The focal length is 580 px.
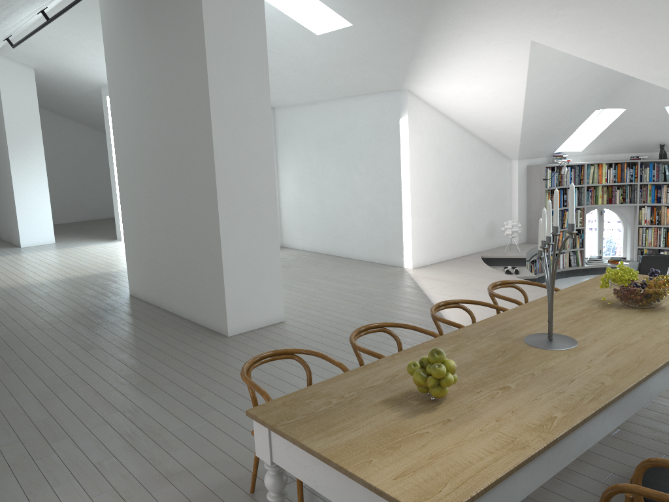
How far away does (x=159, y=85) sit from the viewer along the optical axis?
20.8 feet

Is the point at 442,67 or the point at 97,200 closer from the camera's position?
the point at 442,67

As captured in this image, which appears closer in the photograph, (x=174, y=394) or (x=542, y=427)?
(x=542, y=427)

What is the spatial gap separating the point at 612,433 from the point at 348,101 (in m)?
6.67

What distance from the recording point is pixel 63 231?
49.6 ft

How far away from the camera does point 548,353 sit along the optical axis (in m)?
2.88

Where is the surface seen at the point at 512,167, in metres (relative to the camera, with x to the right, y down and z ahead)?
(3.10, -1.16, 10.07)

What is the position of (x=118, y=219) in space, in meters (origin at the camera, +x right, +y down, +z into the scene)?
(-4.79, -0.30, 12.84)

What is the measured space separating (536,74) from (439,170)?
2.25 metres

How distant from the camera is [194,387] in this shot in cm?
468

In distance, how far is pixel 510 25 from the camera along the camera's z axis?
5916 millimetres

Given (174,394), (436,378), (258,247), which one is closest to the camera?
(436,378)

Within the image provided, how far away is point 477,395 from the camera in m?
2.45

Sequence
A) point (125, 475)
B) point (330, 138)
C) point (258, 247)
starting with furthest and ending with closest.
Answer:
point (330, 138)
point (258, 247)
point (125, 475)

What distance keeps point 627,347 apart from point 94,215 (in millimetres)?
17162

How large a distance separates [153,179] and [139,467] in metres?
3.98

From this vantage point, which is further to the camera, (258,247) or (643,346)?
(258,247)

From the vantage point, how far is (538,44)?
626 cm

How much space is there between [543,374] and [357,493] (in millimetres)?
1125

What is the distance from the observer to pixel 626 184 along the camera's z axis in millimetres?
10285

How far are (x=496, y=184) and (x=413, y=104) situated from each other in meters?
2.43

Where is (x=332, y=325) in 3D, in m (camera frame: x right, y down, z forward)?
(-0.02, 0.97, 6.10)

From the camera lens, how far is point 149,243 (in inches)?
282
